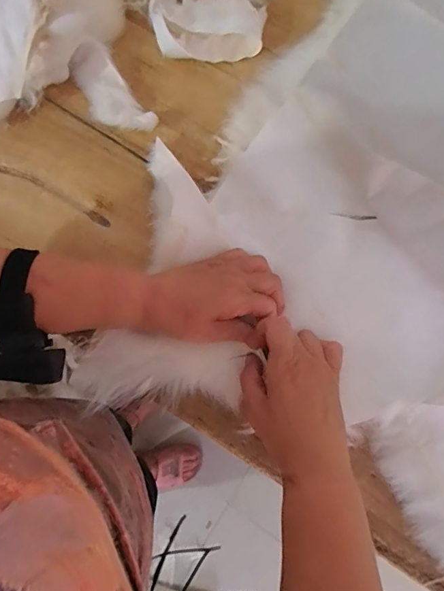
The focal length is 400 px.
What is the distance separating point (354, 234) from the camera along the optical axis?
0.426 metres

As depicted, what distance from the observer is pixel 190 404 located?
0.415 m

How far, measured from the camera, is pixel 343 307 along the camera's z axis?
0.418 m

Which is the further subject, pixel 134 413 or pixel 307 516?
pixel 134 413

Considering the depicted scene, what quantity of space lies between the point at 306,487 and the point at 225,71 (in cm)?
45.1

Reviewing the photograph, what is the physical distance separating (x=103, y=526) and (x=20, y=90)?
42.6cm

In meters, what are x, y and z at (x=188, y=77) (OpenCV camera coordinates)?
(-0.042, -0.272, 0.470)

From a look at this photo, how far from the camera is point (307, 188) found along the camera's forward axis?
1.411ft

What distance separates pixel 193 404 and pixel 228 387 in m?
0.039

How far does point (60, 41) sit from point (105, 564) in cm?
47.0

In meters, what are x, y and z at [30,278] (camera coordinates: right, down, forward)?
(-0.157, -0.015, 0.327)

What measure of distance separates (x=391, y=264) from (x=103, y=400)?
31.8cm

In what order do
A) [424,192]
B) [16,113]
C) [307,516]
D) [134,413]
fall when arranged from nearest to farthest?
[307,516] < [424,192] < [16,113] < [134,413]

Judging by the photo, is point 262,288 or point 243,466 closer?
point 262,288

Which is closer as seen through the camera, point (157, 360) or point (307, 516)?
point (307, 516)

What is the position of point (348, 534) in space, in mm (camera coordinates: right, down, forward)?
(92, 172, 321)

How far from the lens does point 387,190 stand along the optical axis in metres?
0.410

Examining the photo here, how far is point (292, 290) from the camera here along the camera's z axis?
421 mm

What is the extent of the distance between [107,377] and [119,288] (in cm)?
9.4

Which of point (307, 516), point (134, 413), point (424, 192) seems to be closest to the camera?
point (307, 516)

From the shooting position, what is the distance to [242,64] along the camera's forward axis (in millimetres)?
470

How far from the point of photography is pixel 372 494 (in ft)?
1.391

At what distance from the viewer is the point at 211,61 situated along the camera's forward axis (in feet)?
1.527
